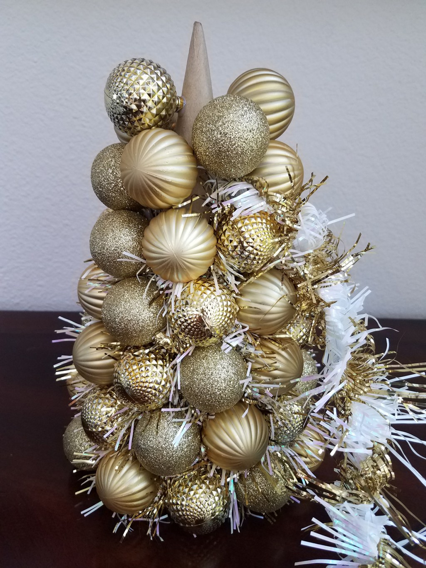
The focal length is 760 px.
Query: What's the camera's distance to the ribbed gold ornament at <140, 96>? Roughly is fine.
Result: 379 millimetres.
Query: What's the camera depth reading for the gold ornament ball at <230, 136>? Roughly is fine.
Result: 366 millimetres.
Query: Depth of the spot at pixel <238, 158> from the viewer? Roughly is fine.
Result: 370 millimetres.
